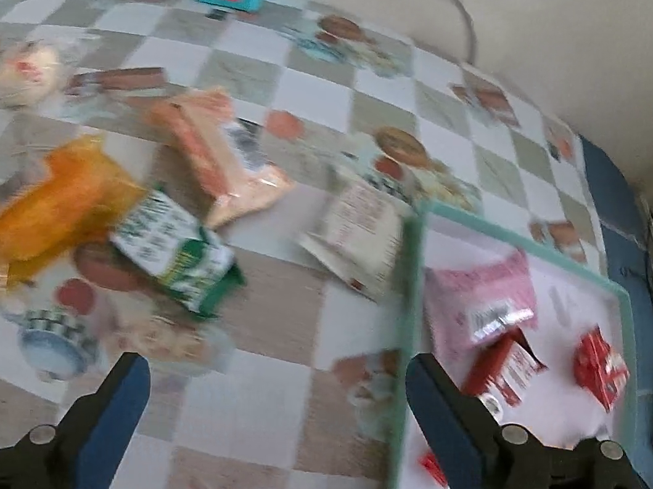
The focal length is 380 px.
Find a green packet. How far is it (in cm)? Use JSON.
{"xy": [179, 259], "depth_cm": 19.8}
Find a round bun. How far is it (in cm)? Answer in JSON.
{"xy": [24, 71], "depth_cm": 20.4}
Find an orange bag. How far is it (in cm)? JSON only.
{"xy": [55, 202], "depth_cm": 18.0}
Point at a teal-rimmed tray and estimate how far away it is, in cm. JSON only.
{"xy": [414, 306], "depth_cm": 21.8}
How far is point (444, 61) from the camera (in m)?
0.382
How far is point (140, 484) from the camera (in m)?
0.167
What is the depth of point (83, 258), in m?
0.210
